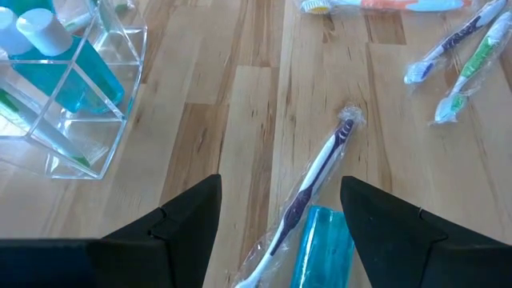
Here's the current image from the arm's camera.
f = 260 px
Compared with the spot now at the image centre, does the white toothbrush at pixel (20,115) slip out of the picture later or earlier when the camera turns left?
later
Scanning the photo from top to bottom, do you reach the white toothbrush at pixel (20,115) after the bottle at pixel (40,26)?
yes
